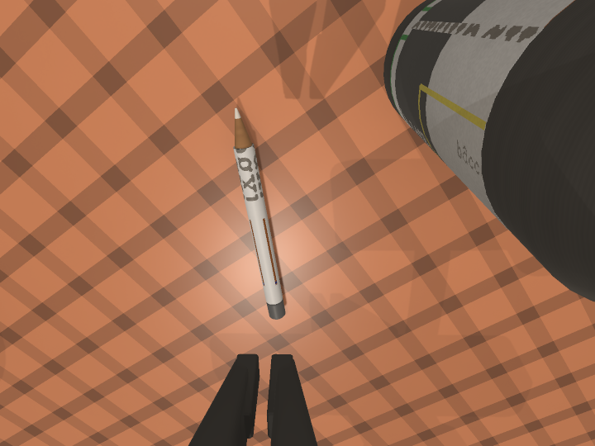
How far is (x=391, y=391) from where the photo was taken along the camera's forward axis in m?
0.257

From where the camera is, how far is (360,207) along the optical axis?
0.640 ft

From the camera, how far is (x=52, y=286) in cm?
22.1

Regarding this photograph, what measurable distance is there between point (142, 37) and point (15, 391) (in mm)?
248

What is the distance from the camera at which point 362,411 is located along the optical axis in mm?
267

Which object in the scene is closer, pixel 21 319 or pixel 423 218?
pixel 423 218

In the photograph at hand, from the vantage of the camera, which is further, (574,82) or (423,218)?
(423,218)

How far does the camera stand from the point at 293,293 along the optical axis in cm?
22.1

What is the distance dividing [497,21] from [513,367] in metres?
0.231

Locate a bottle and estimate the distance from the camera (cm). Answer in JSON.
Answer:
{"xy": [510, 115], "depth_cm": 6.4}

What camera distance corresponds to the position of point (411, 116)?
12.9 centimetres

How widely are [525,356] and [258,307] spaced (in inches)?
6.56

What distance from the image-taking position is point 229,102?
172mm

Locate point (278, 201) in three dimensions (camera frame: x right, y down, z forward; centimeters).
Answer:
(-0.9, -1.1, 19.4)

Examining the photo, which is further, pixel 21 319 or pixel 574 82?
pixel 21 319

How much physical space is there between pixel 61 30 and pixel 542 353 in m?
0.302

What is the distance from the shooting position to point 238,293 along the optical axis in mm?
221

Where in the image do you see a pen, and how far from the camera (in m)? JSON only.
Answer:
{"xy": [258, 218], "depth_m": 0.188}

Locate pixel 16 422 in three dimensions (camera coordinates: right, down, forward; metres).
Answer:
(-0.199, 0.141, 0.278)
